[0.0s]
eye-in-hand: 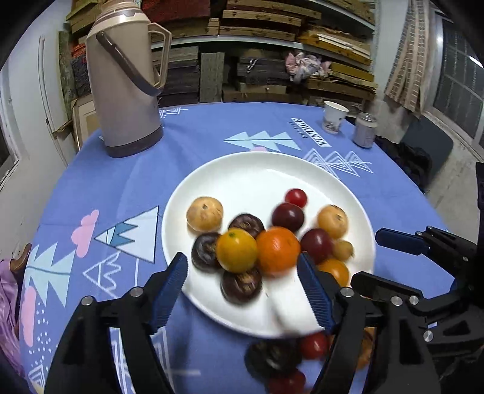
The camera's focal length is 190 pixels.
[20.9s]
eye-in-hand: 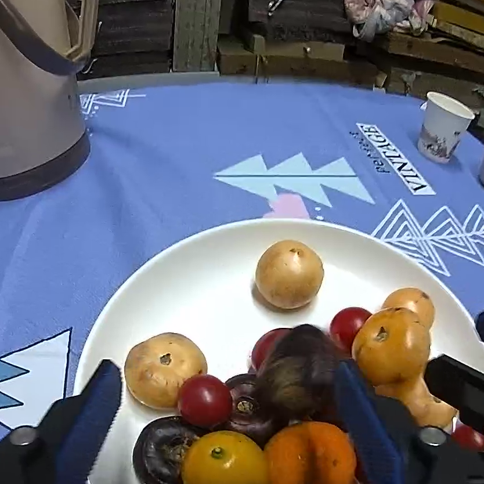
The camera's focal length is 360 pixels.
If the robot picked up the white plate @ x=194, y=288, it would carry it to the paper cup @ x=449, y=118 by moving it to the right in the frame.
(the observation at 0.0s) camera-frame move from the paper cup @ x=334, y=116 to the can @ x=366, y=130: 0.079 metres to the right, 0.043 metres down and 0.037 metres back
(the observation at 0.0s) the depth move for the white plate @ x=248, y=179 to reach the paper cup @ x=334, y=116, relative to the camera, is farther
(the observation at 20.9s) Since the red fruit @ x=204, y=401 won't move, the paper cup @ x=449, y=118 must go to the left in the image to meet it.
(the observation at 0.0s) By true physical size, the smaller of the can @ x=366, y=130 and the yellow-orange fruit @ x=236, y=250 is the yellow-orange fruit.
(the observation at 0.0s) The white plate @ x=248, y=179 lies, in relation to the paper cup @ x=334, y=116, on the left side of it in the image.
